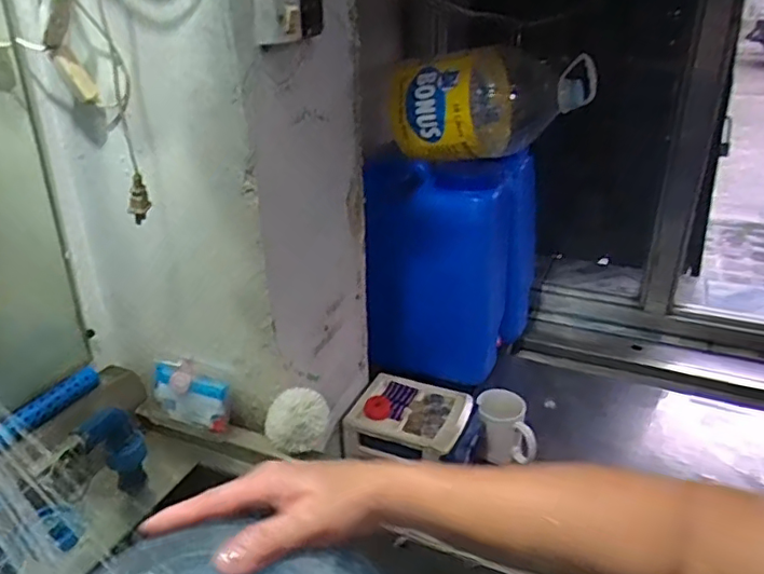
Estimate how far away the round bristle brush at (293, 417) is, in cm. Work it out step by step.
Edges: (296, 387), (296, 454)
Real span parallel to the image plane ≈ 7.7 cm
Apparent span = 454 − 387 = 67 px
Focal length ≈ 620 px
Depth = focal length × real span ÷ apparent span = 620 × 7.7 ÷ 67 = 71.3 cm
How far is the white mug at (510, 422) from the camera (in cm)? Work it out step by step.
Edges: (501, 388), (501, 465)
Real span parallel to the image plane ≈ 12.6 cm
Apparent span = 465 − 388 = 77 px
Depth = focal length × real span ÷ apparent span = 620 × 12.6 ÷ 77 = 101.5 cm
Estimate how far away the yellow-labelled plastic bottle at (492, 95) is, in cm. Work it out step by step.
Edges: (388, 116), (598, 80)
Real span parallel to the image plane ≈ 37.5 cm
Apparent span = √((598 − 388)² + (116 − 80)²) = 213 px
Depth = focal length × real span ÷ apparent span = 620 × 37.5 ÷ 213 = 109.2 cm
